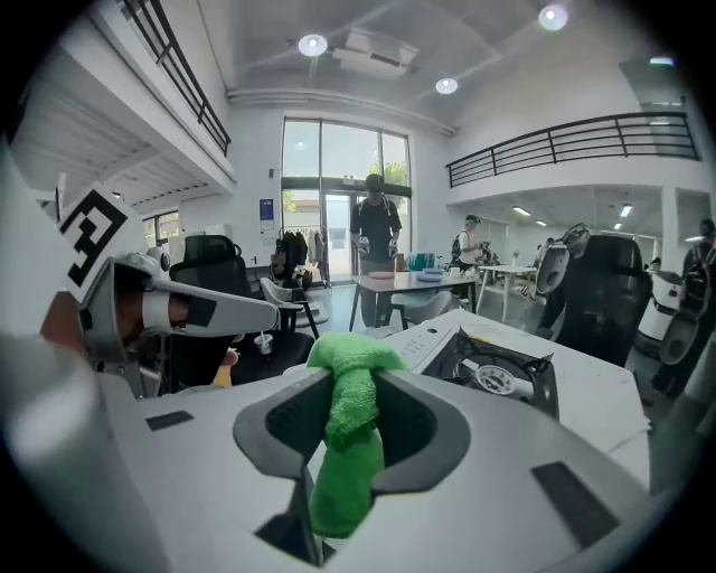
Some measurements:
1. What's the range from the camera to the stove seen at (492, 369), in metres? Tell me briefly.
0.22m.
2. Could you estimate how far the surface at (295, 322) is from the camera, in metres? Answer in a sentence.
The camera is 1.30m from the surface at (295, 322).
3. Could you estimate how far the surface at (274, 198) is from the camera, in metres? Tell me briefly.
Estimated at 3.26m.
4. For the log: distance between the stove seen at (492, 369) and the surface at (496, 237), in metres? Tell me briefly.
Roughly 6.88m.
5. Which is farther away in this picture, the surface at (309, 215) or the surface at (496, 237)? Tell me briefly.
The surface at (496, 237), I'd say.
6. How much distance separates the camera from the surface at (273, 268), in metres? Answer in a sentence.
I'd say 3.34m.
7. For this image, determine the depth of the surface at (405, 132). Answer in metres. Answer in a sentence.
It's about 3.82m away.
